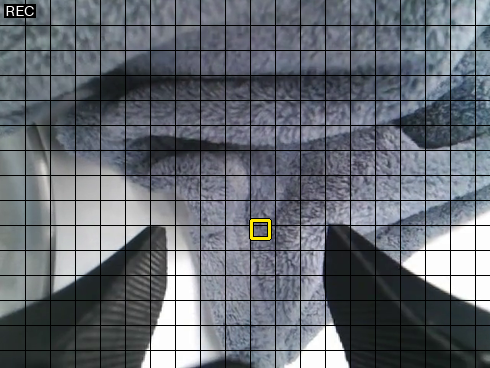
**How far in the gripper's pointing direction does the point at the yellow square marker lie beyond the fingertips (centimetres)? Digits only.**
3.2

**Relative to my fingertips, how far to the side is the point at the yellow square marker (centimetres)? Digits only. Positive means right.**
0.5

